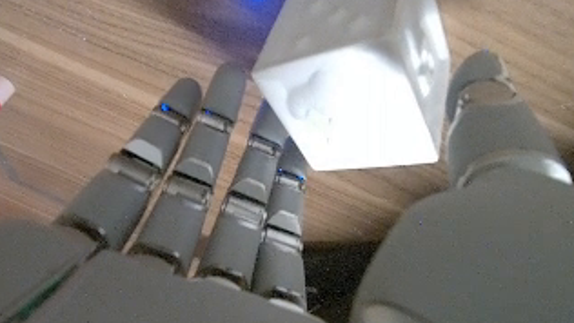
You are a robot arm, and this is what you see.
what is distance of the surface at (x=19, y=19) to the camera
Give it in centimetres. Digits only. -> 24.8
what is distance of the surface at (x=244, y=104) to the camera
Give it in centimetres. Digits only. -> 24.1
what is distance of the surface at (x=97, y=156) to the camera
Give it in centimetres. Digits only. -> 35.9
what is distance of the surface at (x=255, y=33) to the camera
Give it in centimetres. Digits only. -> 20.1
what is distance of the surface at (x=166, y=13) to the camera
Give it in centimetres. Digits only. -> 20.9
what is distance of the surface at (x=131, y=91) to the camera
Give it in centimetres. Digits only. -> 26.7
